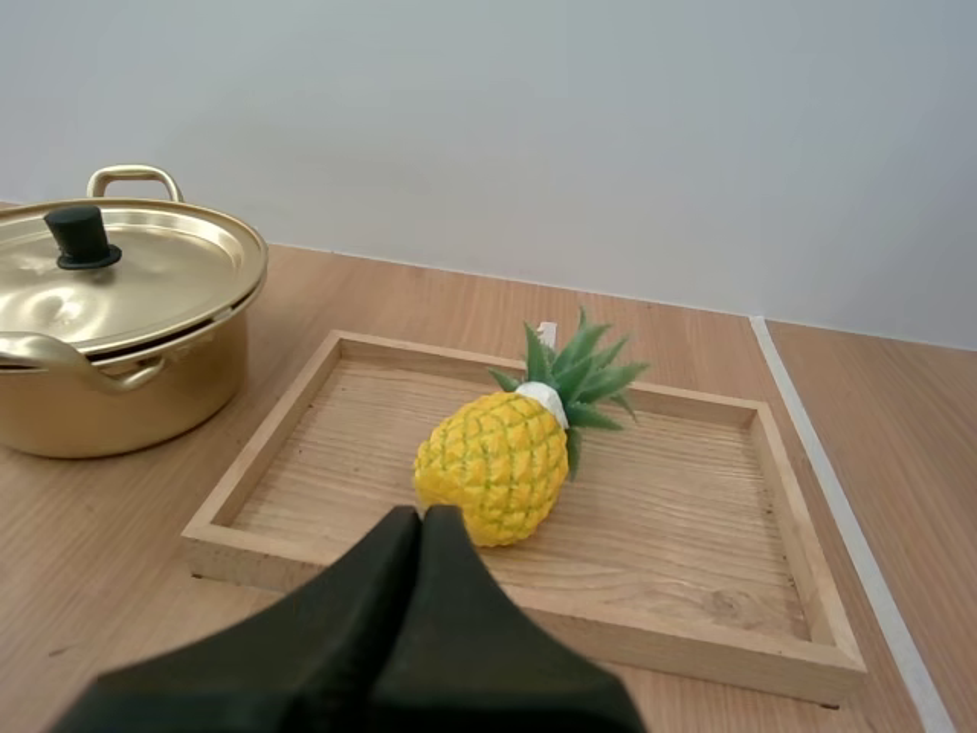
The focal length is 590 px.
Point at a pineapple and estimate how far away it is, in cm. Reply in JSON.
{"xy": [496, 461], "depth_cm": 22.6}
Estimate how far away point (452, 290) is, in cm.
46.1
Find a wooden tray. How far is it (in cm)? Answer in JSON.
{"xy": [677, 558], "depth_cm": 26.2}
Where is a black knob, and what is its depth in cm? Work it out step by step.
Pixel: (77, 228)
Edges: (74, 207), (91, 267)
Size in the image = sqrt((91 - 74)**2 + (267 - 207)**2) = 62 px
True size ~ 2.8 cm
Distance = focal length * true size / size in the image = 590 * 2.8 / 62 = 26.6 cm
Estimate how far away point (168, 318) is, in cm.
26.5
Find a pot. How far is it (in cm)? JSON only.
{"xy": [127, 293], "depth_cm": 27.6}
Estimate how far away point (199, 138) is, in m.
0.455
